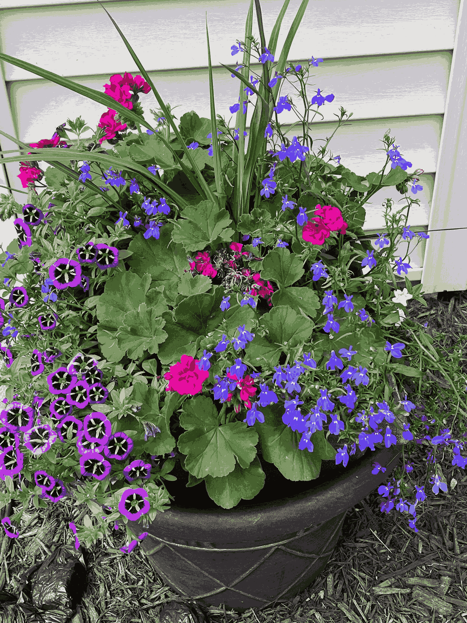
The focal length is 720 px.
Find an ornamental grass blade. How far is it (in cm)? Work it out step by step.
Position in the image: (215, 134)
Edge pixels: (205, 13), (222, 209)
Apparent size = sqrt((222 - 205)**2 + (209 - 13)**2) = 197 px
Actual size ~ 28.5 cm
Depth = focal length * actual size / apparent size = 720 * 28.5 / 197 = 104.2 cm
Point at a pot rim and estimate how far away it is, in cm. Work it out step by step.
Position in the image: (274, 511)
Edge pixels: (136, 533), (393, 468)
Apparent size = sqrt((393 - 136)**2 + (533 - 468)**2) = 265 px
Actual size ~ 34.7 cm
Depth = focal length * actual size / apparent size = 720 * 34.7 / 265 = 94.3 cm
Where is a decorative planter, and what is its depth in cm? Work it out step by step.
Position in the image: (261, 530)
Edge pixels: (158, 575), (398, 461)
Apparent size = sqrt((398 - 158)**2 + (575 - 461)**2) = 266 px
Actual size ~ 37.0 cm
Depth = focal length * actual size / apparent size = 720 * 37.0 / 266 = 100.2 cm
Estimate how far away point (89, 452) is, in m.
0.868
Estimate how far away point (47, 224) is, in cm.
103.8
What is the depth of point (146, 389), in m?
0.935
